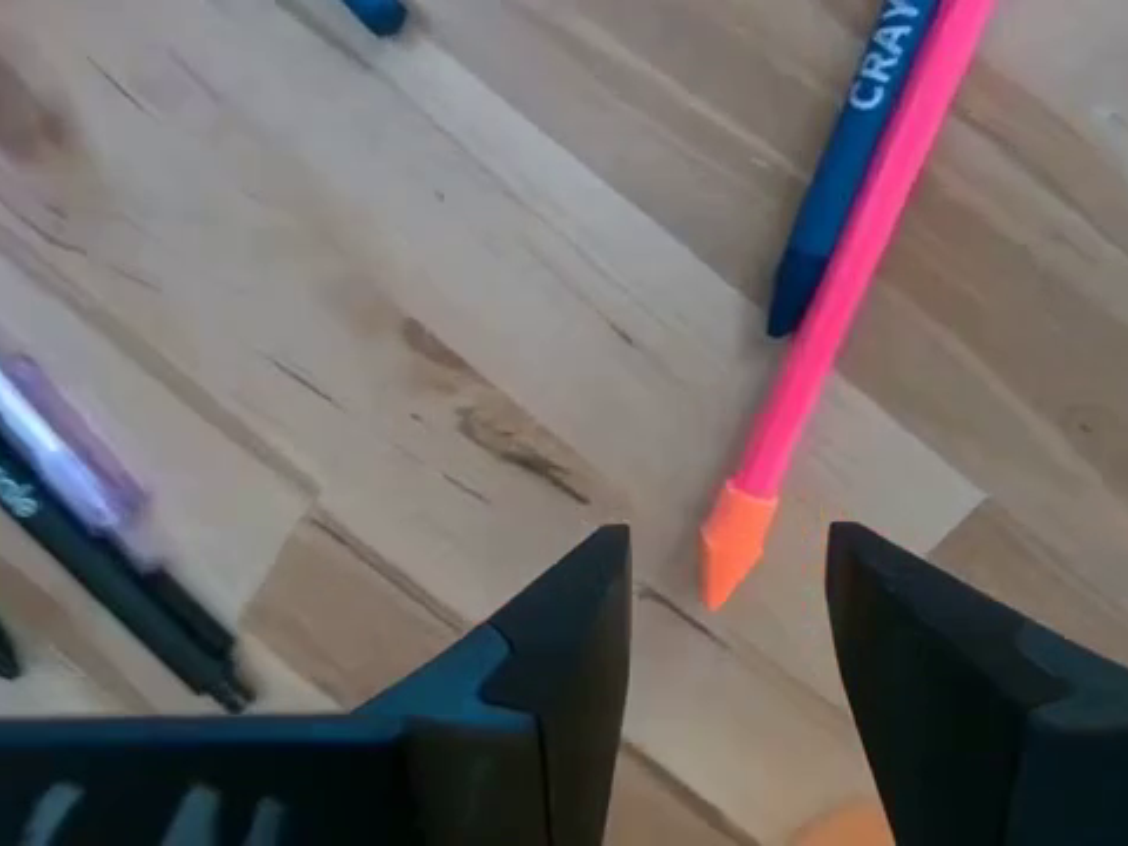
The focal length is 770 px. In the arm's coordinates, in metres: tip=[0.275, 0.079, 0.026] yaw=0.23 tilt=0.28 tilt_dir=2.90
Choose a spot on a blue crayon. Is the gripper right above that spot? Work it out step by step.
Blue crayon: at (851, 151)
Going straight down, the gripper lands at: (766, 485)
Gap right in the image ≈ 0.012 m
Gap up in the image ≈ 0.058 m
Image right, in the arm's axes = (cos(yaw), sin(yaw)) = (cos(0.23), sin(0.23)) = (0.974, 0.228)
Image up, in the arm's axes = (-sin(yaw), cos(yaw)) = (-0.228, 0.974)
Move = gap right × image right + gap up × image up = 0.012 × (0.974, 0.228) + 0.058 × (-0.228, 0.974) = (-0.002, 0.059) m
Goal = tip + move = (0.275, 0.079) + (-0.002, 0.059) = (0.273, 0.138) m
Distance to move = √((-0.002)² + 0.059²) = 0.059 m
Lined up (within 0.02 m)? 0.059 ≥ 0.02, so no
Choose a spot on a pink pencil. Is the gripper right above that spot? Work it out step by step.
Pink pencil: at (863, 262)
Going straight down, the gripper lands at: (766, 485)
Gap right in the image ≈ 0.015 m
Gap up in the image ≈ 0.040 m
Image right, in the arm's axes = (cos(yaw), sin(yaw)) = (cos(0.23), sin(0.23)) = (0.974, 0.228)
Image up, in the arm's axes = (-sin(yaw), cos(yaw)) = (-0.228, 0.974)
Move = gap right × image right + gap up × image up = 0.015 × (0.974, 0.228) + 0.040 × (-0.228, 0.974) = (0.005, 0.042) m
Goal = tip + move = (0.275, 0.079) + (0.005, 0.042) = (0.280, 0.121) m
Distance to move = √(0.005² + 0.042²) = 0.042 m
Lined up (within 0.02 m)? 0.042 ≥ 0.02, so no
